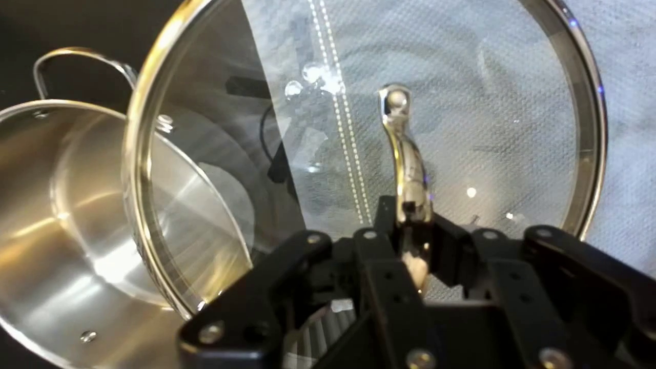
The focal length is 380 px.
The z-distance from the camera to the surface at column 530, row 125 is 0.325 m.
A string stretched from the surface at column 172, row 40 to the surface at column 487, row 176 would measure 0.282 m.
The 3D distance between the surface at column 162, row 336 and the surface at column 530, row 125 comes to 0.407 m.
The Euclidean distance from the surface at column 139, row 35 to the surface at column 531, row 177 measures 0.377 m.
